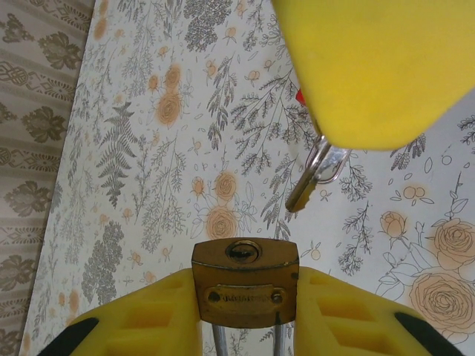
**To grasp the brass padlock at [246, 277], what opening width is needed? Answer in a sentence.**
The estimated width of the brass padlock at [246, 277] is 2.8cm.

